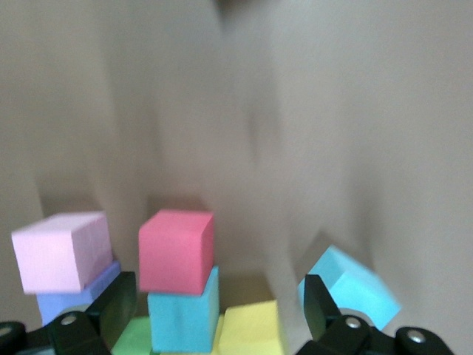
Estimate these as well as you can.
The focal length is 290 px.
Aiming the tool tip at the light blue cube near [185, 319] without moving forward requires 4.1 centimetres left and 7.8 centimetres down.
Compared with the fingertips, the pink block near [63, 251] sits off to the side by 15.3 centimetres left.
Along where the gripper points, the separation between its tips and the pink block near [63, 251] is 9.9 centimetres.
Along the gripper's pointing direction, the light blue cube near [185, 319] lies ahead of the fingertips by 9.9 centimetres.
